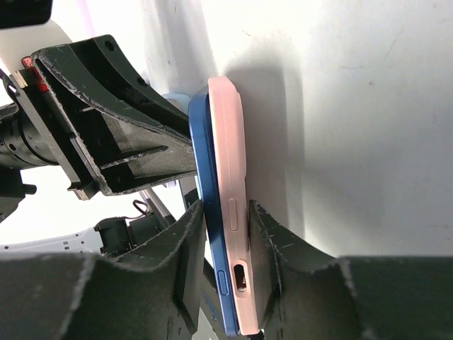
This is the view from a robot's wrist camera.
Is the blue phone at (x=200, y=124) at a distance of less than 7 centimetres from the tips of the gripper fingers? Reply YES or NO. YES
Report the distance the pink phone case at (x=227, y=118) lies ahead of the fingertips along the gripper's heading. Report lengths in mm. 17 millimetres
